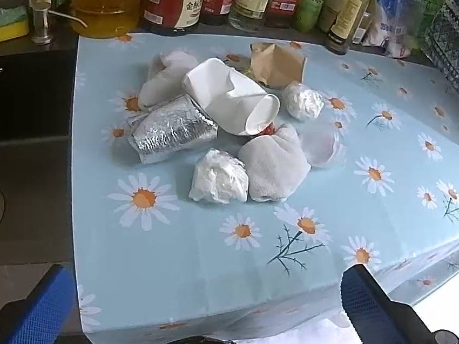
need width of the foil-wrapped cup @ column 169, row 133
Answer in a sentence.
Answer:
I'd estimate 5.0 centimeters.
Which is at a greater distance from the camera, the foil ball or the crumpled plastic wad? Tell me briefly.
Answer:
the foil ball
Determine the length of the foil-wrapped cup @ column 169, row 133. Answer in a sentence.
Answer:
I make the foil-wrapped cup @ column 169, row 133 about 7.6 centimeters.
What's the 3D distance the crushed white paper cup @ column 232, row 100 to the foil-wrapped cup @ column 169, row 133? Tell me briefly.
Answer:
roughly 7.2 centimeters
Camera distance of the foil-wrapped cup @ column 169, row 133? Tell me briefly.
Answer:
Roughly 32.1 centimeters.
